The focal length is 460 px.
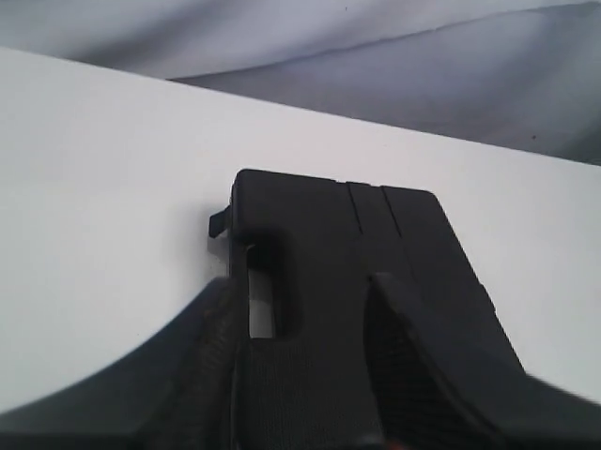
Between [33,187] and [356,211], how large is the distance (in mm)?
305

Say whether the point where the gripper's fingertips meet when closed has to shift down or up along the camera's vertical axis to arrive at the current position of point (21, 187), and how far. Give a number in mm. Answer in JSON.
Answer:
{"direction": "up", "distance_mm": 48}

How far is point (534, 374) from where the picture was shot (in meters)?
0.408

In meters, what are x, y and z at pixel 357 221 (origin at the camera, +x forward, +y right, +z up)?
(0.421, 0.053, -0.016)

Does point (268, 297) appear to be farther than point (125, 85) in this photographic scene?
No

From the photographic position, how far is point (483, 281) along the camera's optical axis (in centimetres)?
48.5

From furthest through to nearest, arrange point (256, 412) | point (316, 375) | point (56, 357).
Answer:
point (56, 357) > point (316, 375) > point (256, 412)

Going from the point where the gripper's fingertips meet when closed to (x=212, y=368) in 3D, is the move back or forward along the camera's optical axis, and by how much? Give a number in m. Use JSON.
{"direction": "back", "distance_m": 0.023}

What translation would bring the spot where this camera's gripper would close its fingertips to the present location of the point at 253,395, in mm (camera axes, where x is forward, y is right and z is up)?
(160, -29, -83)

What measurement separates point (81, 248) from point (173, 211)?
9.1 centimetres

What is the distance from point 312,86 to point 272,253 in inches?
23.95

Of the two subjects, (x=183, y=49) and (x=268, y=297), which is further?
(x=183, y=49)

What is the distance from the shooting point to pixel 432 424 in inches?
2.94

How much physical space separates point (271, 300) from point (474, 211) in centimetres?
30.9

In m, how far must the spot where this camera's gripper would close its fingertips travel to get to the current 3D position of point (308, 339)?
0.206

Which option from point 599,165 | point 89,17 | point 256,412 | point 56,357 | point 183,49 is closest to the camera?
point 256,412

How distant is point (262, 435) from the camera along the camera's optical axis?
0.264 metres

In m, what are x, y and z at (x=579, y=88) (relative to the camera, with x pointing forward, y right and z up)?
(0.977, 0.588, 0.242)

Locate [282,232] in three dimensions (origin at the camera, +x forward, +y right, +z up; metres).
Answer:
(0.389, -0.014, -0.023)

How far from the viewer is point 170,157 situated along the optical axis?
51.9 cm

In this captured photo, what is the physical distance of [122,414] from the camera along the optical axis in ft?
0.198

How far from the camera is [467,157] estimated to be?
677mm

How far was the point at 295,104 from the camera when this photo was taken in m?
0.958

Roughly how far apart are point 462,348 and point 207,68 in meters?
0.874

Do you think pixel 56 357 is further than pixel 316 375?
Yes

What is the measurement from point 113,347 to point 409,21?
29.89 inches

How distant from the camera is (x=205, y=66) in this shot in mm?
876
